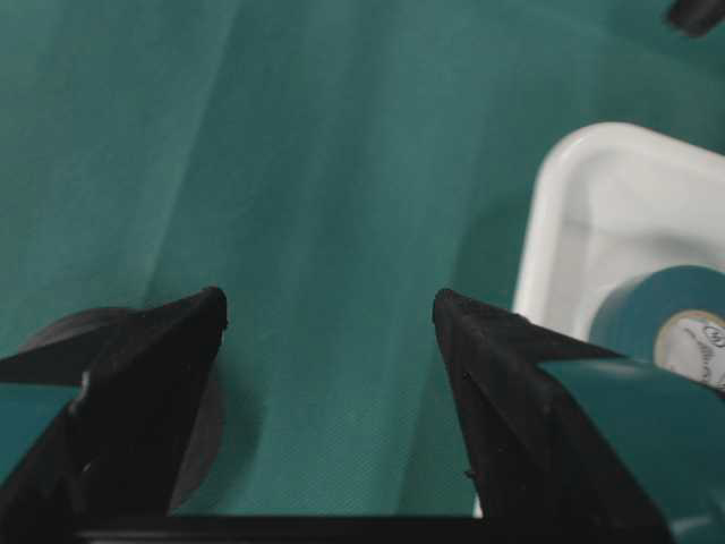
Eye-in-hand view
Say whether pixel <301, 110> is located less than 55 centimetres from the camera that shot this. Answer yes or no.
Yes
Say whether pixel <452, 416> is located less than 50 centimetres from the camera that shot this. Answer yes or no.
Yes
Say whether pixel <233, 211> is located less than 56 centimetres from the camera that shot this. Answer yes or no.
Yes
